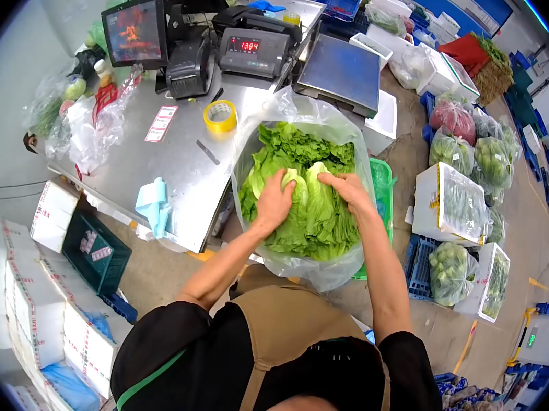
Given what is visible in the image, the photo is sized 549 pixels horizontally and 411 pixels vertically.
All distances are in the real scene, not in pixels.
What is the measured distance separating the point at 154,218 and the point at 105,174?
1.119ft

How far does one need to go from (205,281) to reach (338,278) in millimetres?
298

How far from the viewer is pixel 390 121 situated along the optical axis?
1.292 meters

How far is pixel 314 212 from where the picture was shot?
436mm

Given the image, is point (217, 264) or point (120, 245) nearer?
point (217, 264)

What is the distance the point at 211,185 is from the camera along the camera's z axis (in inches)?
23.04

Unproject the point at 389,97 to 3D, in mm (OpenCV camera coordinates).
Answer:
(902, -860, 1332)

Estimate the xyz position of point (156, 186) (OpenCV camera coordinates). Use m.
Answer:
(-0.348, -0.056, 0.555)

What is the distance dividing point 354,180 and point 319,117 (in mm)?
163

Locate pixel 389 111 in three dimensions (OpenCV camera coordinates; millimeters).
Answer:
(867, -716, 1308)

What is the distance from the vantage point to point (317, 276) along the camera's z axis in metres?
0.491

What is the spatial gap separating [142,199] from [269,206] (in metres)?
0.409

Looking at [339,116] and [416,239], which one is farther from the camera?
[416,239]

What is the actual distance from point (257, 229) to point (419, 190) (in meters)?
1.393

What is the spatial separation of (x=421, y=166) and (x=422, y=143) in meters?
0.265

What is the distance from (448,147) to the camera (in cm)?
116.3

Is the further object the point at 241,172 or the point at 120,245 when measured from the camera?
the point at 120,245

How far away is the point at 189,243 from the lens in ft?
1.756

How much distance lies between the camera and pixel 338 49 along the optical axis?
3.371 ft

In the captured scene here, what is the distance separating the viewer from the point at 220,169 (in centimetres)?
60.4

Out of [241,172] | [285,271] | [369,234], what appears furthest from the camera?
[241,172]

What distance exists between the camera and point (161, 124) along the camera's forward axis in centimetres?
62.8

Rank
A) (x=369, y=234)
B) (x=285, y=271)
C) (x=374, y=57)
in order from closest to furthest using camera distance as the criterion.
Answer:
1. (x=369, y=234)
2. (x=285, y=271)
3. (x=374, y=57)
